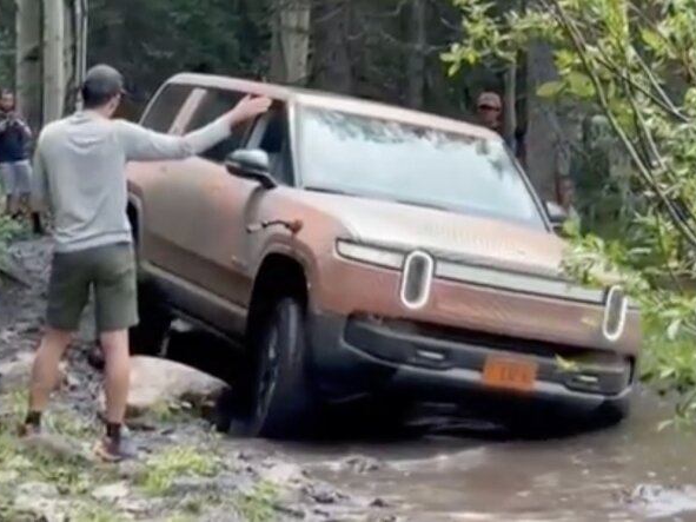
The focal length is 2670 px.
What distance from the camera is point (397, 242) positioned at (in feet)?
40.9

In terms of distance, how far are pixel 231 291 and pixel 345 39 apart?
26562 mm

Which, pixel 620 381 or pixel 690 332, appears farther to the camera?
pixel 620 381

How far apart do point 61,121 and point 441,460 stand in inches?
106

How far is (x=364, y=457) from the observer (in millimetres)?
12647

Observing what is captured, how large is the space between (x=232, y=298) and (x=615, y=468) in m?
2.37

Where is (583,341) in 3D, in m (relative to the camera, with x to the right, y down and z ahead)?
(1.15, 0.39, 12.99)

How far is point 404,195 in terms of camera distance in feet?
46.8

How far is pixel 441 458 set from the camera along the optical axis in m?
12.8

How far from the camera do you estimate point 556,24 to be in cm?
725

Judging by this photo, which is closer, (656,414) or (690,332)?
(690,332)

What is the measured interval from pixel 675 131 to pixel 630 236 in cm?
145

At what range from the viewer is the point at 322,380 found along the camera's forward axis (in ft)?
41.4

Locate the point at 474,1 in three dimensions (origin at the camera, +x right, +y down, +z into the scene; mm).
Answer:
(383, -788, 8120)

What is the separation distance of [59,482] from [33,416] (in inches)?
41.3

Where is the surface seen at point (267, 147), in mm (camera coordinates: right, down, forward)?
(-442, -625, 14747)

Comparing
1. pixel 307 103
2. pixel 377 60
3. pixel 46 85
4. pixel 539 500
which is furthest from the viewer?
pixel 377 60

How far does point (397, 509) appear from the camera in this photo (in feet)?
35.3

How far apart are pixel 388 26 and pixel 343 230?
1308 inches

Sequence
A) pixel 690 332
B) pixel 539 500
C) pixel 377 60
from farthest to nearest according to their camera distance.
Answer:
pixel 377 60, pixel 539 500, pixel 690 332

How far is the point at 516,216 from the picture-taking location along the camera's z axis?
14.6m

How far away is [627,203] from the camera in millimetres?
21357
